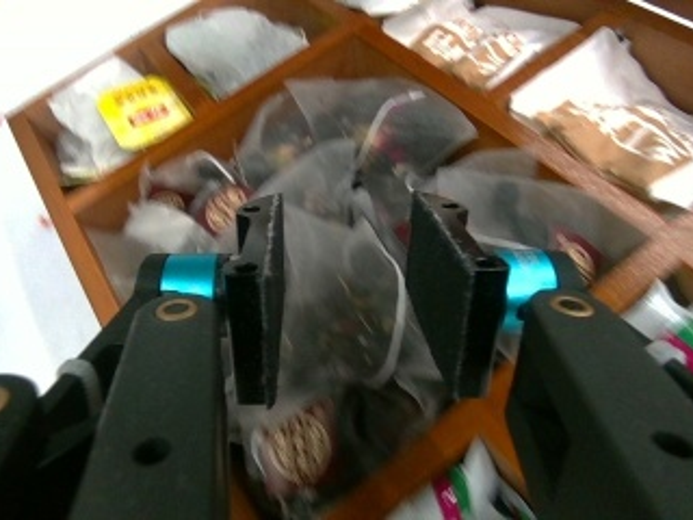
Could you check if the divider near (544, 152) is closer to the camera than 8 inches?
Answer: yes
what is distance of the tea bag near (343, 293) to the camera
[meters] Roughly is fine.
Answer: 0.13 meters
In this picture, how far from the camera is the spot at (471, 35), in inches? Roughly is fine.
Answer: 7 inches
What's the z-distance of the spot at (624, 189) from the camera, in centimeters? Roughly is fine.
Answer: 14 centimeters
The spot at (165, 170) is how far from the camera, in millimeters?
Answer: 157 millimeters
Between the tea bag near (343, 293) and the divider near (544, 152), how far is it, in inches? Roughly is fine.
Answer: 3 inches
